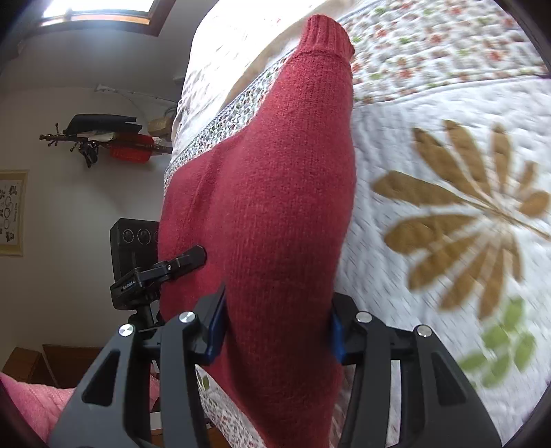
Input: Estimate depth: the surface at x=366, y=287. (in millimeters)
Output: 148 millimeters
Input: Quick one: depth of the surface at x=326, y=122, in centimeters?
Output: 10.1 centimeters
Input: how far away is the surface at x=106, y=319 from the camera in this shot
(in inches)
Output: 57.0 inches
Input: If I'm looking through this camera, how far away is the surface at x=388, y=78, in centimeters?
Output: 13.8 centimeters
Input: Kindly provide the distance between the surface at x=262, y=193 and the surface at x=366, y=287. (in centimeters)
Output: 11.3 centimeters
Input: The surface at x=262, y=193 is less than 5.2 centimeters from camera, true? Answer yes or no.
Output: no
